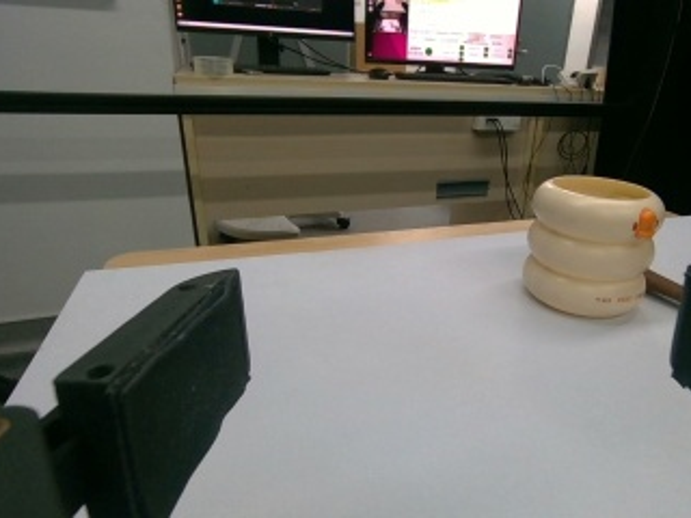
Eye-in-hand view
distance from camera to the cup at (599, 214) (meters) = 0.349
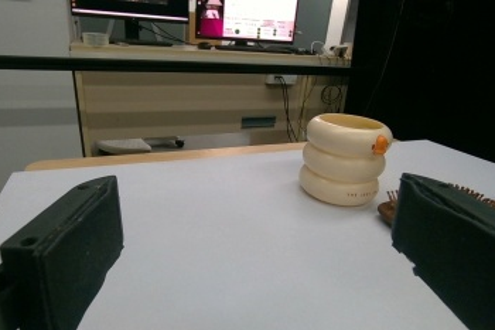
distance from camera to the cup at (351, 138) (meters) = 0.351
